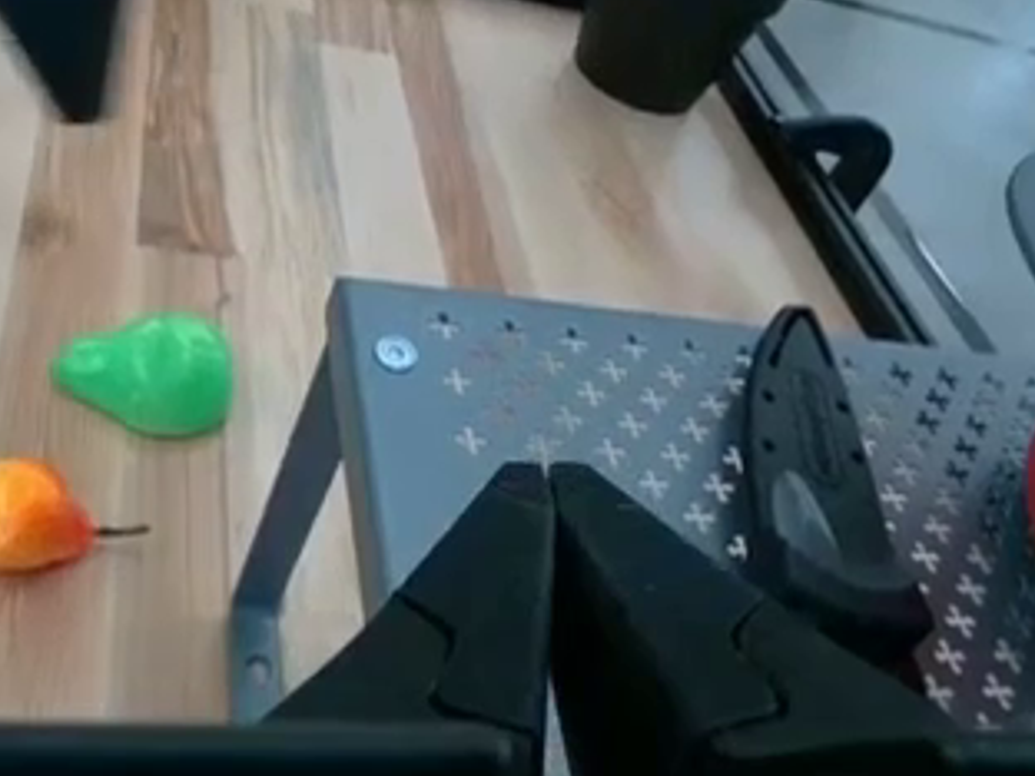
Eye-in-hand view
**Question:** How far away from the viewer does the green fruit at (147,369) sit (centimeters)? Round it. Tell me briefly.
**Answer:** The estimated depth of the green fruit at (147,369) from the camera is 36 centimeters.

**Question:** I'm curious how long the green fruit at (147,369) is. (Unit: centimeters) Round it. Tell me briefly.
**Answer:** The span of the green fruit at (147,369) along its longest direction is 6 centimeters.

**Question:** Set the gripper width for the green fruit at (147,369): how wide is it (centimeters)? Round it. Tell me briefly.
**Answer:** The green fruit at (147,369) measures 4 centimeters across.

